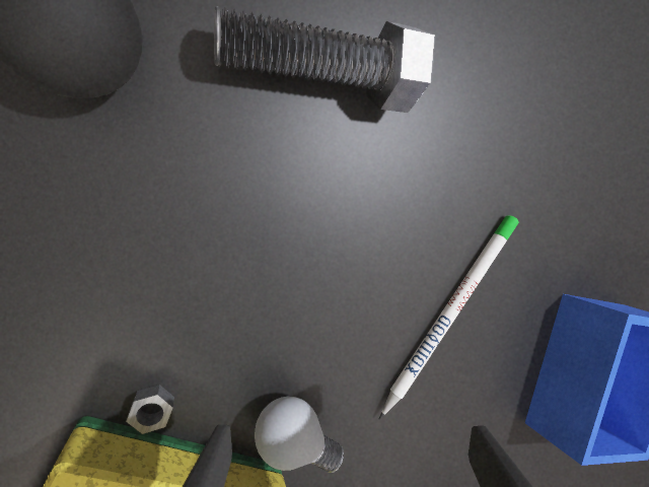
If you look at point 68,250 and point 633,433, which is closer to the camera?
point 68,250

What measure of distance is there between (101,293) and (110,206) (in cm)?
3.6

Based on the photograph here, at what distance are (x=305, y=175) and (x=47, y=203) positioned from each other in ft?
0.339

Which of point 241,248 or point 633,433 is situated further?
point 633,433

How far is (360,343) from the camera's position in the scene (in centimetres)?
18.8

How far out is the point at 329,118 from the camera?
0.162m

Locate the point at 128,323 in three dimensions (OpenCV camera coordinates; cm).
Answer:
(-8.4, 3.4, 14.8)

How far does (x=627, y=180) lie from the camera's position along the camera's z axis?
9.32 inches

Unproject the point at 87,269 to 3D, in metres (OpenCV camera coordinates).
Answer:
(-0.096, 0.010, 0.140)

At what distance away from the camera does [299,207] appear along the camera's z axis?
0.165 metres

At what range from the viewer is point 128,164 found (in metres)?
0.139

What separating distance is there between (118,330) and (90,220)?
4.7cm

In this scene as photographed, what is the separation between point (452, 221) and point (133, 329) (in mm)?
169

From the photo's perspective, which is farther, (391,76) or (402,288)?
(402,288)

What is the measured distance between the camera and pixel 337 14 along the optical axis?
6.13 inches

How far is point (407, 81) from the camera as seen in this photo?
0.140 m

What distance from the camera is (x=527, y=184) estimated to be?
0.684 ft
